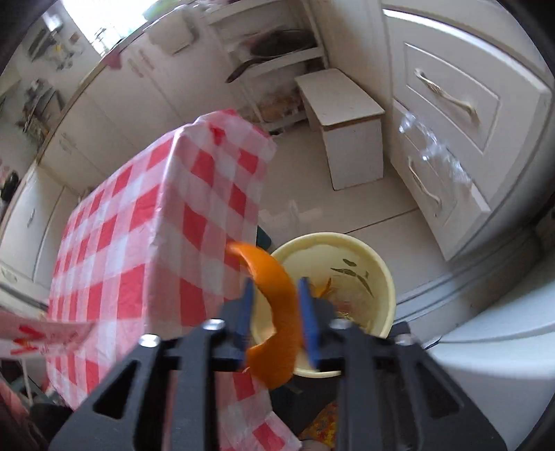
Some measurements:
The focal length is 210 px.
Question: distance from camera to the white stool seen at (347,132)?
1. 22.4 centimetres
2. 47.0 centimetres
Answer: 2

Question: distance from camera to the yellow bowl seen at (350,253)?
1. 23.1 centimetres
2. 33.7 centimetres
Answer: 2

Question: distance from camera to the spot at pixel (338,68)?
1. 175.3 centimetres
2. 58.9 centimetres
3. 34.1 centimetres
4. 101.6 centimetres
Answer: 2

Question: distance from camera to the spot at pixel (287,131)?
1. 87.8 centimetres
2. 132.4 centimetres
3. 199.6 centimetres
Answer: 1

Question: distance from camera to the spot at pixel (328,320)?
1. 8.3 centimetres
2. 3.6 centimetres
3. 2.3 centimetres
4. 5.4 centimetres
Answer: 1

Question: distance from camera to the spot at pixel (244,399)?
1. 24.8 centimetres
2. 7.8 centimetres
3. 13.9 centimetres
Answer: 1

